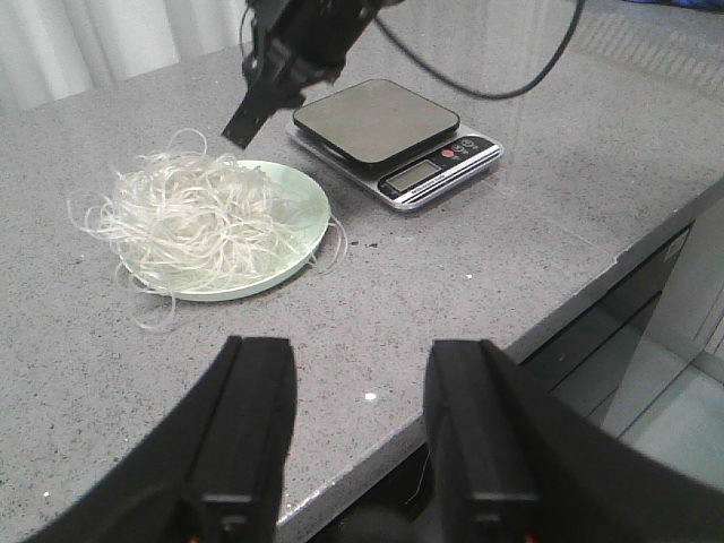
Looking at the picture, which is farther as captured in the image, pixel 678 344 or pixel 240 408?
pixel 678 344

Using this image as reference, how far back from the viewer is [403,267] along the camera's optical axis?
46.5cm

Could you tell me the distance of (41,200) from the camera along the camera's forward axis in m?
0.558

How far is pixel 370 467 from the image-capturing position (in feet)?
1.144

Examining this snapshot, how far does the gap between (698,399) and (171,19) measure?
1.403m

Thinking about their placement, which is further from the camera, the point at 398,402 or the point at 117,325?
the point at 117,325

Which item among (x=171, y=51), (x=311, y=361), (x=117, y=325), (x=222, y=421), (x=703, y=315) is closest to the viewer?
(x=222, y=421)

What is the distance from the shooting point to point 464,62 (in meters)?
0.764

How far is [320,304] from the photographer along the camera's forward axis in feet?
1.435

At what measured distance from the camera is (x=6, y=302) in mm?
453

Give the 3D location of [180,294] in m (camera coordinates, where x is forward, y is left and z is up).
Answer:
(0.428, 0.140, -0.037)

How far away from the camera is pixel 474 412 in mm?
93

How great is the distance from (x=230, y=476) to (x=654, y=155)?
0.604m

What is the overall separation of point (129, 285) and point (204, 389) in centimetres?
40.4

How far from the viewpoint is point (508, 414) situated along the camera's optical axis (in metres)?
0.091

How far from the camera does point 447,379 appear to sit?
0.101m

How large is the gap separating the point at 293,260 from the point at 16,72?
512 millimetres

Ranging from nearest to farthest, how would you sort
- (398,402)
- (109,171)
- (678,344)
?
(398,402)
(109,171)
(678,344)

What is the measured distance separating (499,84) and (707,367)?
1.084m

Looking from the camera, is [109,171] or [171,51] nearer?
[109,171]

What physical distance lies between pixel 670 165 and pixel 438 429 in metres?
0.557

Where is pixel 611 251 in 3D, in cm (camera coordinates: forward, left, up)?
(46.9, -20.9, -0.4)

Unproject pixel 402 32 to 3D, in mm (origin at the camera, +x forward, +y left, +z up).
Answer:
(858, -60, 330)
